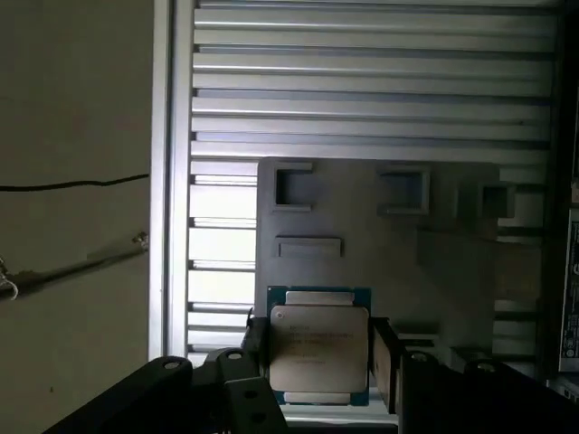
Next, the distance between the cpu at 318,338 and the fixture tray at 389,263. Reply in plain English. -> The cpu at 318,338 and the fixture tray at 389,263 are 186 millimetres apart.
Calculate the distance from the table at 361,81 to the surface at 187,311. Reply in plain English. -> The vector from the table at 361,81 to the surface at 187,311 has a length of 266 millimetres.
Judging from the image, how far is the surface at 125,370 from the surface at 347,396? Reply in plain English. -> A straight line from the surface at 125,370 to the surface at 347,396 would be 1262 millimetres long.
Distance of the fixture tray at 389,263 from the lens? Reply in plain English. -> The estimated depth of the fixture tray at 389,263 from the camera is 323 millimetres.
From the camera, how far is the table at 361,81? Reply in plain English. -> In camera coordinates, the table at 361,81 has a depth of 323 millimetres.
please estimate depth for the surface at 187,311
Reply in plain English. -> From the lens, the surface at 187,311 is about 336 millimetres away.
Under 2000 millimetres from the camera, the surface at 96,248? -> Yes
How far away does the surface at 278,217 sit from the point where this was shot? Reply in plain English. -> From where the picture was taken, the surface at 278,217 is about 321 millimetres away.
